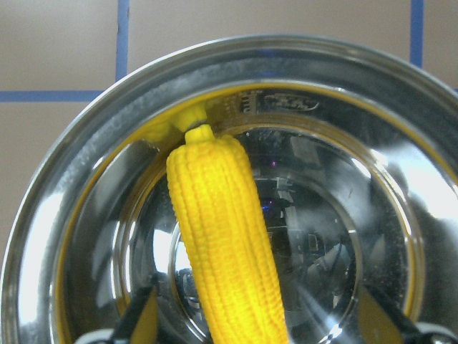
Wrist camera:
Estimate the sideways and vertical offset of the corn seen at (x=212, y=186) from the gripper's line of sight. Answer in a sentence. The alignment correction needed for the corn seen at (x=212, y=186) in the tool frame is 0.9 inches to the left and 1.9 inches up.
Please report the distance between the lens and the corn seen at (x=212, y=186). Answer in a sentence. From the lens, the corn seen at (x=212, y=186) is about 7.1 inches away.
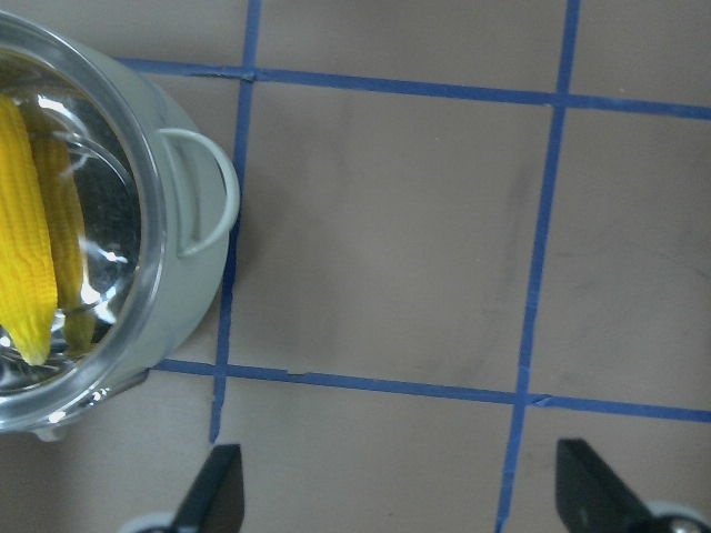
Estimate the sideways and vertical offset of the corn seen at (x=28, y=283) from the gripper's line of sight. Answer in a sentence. The alignment correction needed for the corn seen at (x=28, y=283) in the tool frame is 8.9 inches to the left and 1.2 inches up.
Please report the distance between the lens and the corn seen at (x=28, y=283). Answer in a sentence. From the lens, the corn seen at (x=28, y=283) is about 13.1 inches away.
